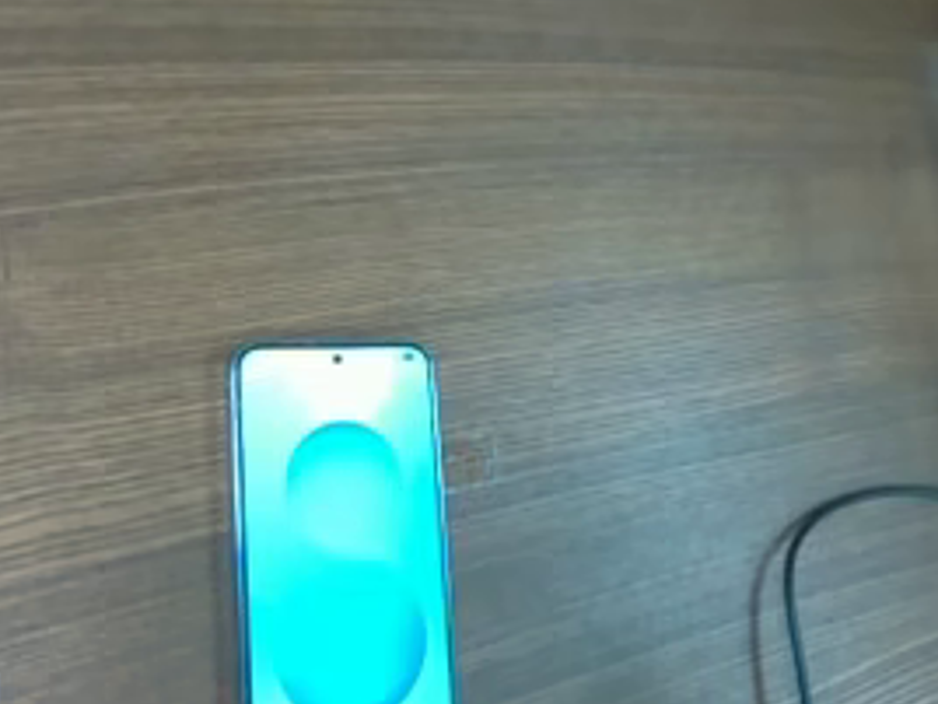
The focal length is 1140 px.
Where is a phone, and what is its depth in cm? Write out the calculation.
Location: (337, 460)
Edges: (240, 589), (446, 580)
Apparent span = sqrt((446 - 240)^2 + (589 - 580)^2) = 206 px
Real span: about 6.7 cm
Depth = focal length * real span / apparent span = 1140 * 6.7 / 206 = 37.1 cm
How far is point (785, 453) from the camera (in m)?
0.485
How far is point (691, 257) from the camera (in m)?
0.482
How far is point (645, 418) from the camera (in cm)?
45.0
